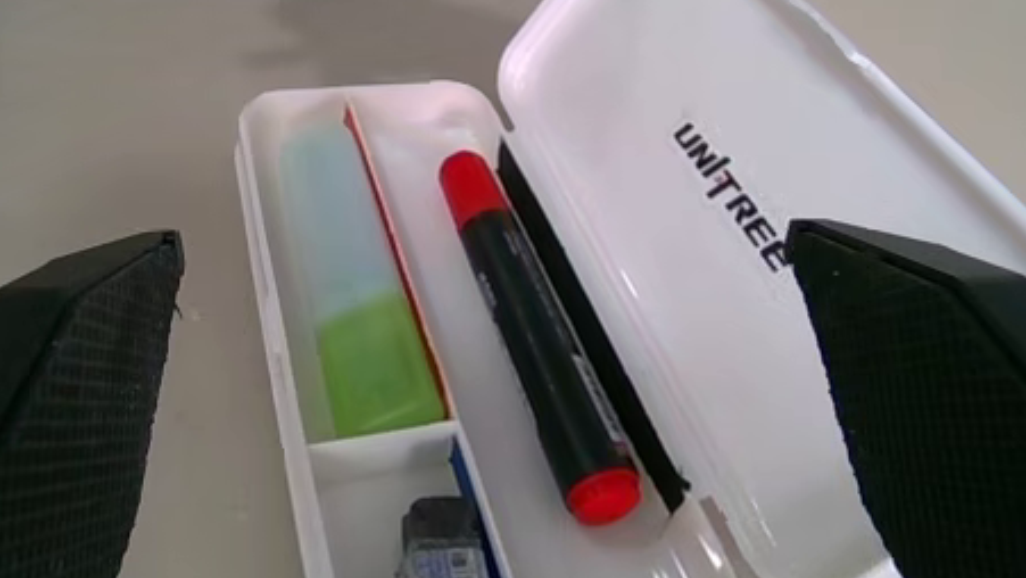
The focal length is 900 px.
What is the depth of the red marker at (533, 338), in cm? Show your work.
Physical size ≈ 1.8 cm
Opposite edges: (507, 349), (569, 325)
Apparent size = sqrt((569 - 507)^2 + (349 - 325)^2) = 66 px
Distance from the camera = focal length * physical size / apparent size = 900 * 1.8 / 66 = 24.5 cm
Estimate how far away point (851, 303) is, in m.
0.09
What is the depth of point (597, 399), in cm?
22.7
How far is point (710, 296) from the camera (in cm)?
23.2
